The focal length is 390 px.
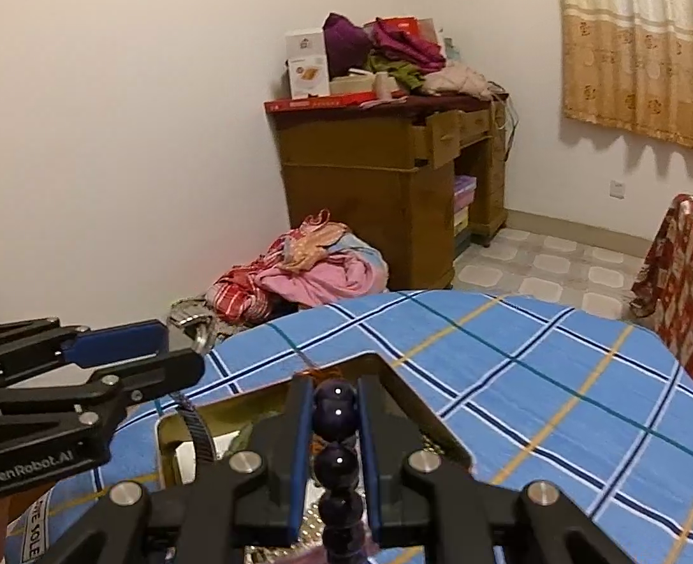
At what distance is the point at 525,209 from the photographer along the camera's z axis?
6.862ft

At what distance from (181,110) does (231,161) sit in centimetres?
26.6

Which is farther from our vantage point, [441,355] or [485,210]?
[485,210]

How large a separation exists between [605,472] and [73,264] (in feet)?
3.98

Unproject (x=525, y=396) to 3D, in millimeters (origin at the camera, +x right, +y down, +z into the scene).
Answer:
(162, 102, 315)

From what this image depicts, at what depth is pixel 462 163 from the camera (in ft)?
5.82

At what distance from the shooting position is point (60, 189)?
32.74 inches

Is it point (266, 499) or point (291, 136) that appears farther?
point (291, 136)

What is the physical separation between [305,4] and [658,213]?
6.581 feet

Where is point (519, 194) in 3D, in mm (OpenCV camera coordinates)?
(1005, -508, 2077)

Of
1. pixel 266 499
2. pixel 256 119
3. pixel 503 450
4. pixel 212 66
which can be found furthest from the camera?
pixel 256 119

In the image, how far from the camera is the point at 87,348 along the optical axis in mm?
162

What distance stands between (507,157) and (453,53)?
0.65 meters

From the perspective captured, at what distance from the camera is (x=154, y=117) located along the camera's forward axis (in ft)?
3.29

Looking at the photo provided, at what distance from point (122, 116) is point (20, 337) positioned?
3.394 ft

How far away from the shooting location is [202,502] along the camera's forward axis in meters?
0.06

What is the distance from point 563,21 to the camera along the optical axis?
1.41 metres

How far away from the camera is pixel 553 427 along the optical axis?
0.28m

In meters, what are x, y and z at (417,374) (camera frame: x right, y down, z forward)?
(0.069, 0.088, 0.363)

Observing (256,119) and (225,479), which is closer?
(225,479)

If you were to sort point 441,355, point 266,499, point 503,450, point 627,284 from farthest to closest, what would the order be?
point 627,284 > point 441,355 > point 503,450 > point 266,499

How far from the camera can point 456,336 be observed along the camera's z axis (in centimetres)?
40.2

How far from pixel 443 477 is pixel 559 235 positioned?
7.549 ft
